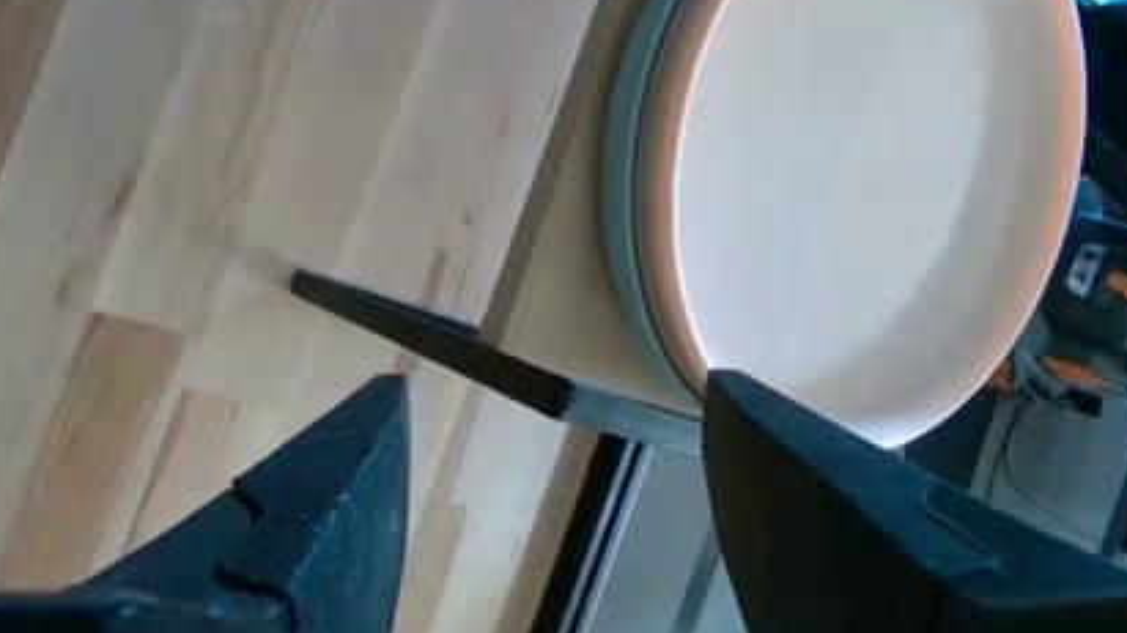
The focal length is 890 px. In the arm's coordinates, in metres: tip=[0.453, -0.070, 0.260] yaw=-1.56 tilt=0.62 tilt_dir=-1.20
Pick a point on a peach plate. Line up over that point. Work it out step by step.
Peach plate: at (865, 121)
Going straight down, the gripper lands at: (114, 212)
Error right in the image ≈ 0.201 m
Error up in the image ≈ 0.035 m
Image right, in the arm's axes = (cos(yaw), sin(yaw)) = (cos(-1.56), sin(-1.56)) = (0.011, -1.000)
Image up, in the arm's axes = (-sin(yaw), cos(yaw)) = (1.000, 0.011)
Move = error right × image right + error up × image up = 0.201 × (0.011, -1.000) + 0.035 × (1.000, 0.011) = (0.037, -0.201) m
Goal = tip + move = (0.453, -0.070) + (0.037, -0.201) = (0.490, -0.271) m
Length of the move = √(0.037² + (-0.201)²) = 0.204 m
Lined up already (within 0.02 m)? 0.204 ≥ 0.02, so no
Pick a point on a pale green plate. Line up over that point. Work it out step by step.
Pale green plate: at (640, 91)
Going straight down, the gripper lands at: (114, 212)
Error right in the image ≈ 0.102 m
Error up in the image ≈ 0.043 m
Image right, in the arm's axes = (cos(yaw), sin(yaw)) = (cos(-1.56), sin(-1.56)) = (0.011, -1.000)
Image up, in the arm's axes = (-sin(yaw), cos(yaw)) = (1.000, 0.011)
Move = error right × image right + error up × image up = 0.102 × (0.011, -1.000) + 0.043 × (1.000, 0.011) = (0.044, -0.102) m
Goal = tip + move = (0.453, -0.070) + (0.044, -0.102) = (0.497, -0.172) m
Length of the move = √(0.044² + (-0.102)²) = 0.111 m
Lined up already (within 0.02 m)? 0.111 ≥ 0.02, so no
